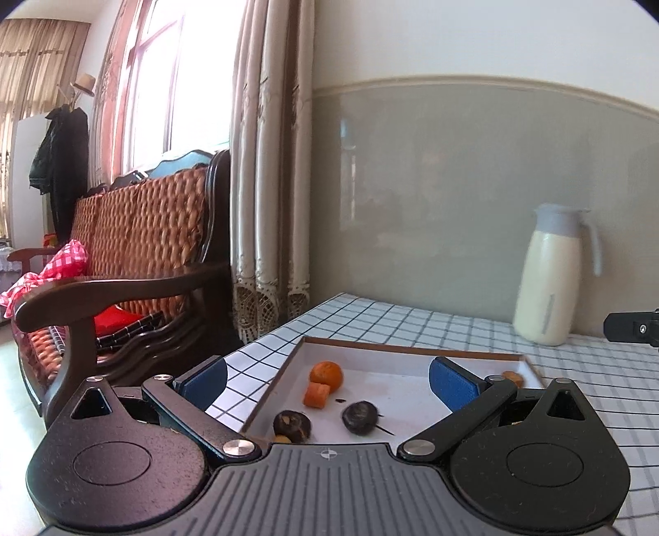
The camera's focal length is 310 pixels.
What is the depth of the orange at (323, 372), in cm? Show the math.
Real span ≈ 4.1 cm
Edges: (313, 367), (342, 382)
Span in pixels = √((342 − 313)² + (382 − 367)²) = 33 px
Distance = focal length × real span ÷ span in pixels = 310 × 4.1 ÷ 33 = 38.5 cm
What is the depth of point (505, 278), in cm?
60.9
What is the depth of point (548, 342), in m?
0.480
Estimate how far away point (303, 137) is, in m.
0.692
